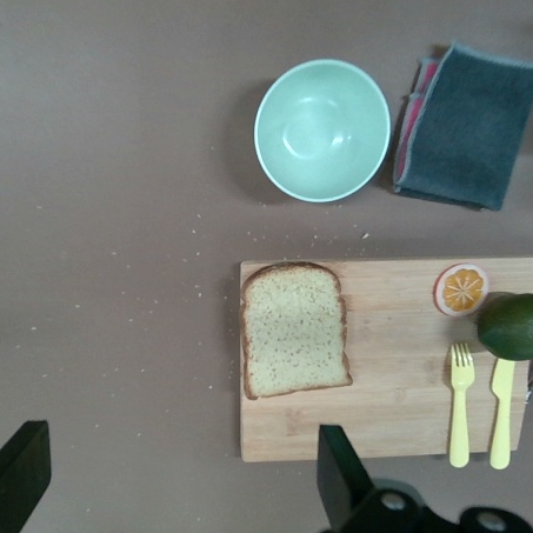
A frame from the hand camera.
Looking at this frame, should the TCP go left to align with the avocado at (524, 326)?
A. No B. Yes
A
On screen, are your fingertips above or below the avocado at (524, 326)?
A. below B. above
A
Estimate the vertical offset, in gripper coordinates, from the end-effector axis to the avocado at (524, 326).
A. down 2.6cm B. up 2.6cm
A
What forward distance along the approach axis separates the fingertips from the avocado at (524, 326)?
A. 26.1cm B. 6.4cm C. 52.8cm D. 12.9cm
A
